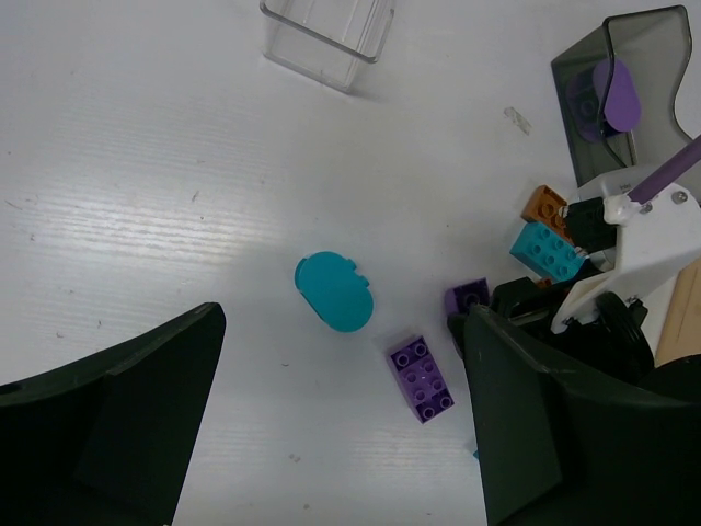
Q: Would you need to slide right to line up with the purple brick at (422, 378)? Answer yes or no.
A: yes
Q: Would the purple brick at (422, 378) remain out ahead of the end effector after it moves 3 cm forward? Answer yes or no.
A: yes
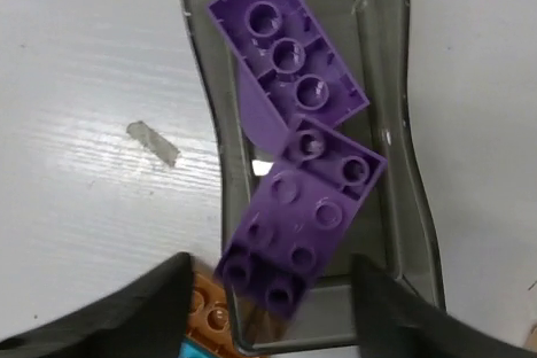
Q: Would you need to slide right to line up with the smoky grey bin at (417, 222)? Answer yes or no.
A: yes
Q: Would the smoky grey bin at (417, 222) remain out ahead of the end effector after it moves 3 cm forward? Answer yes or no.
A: yes
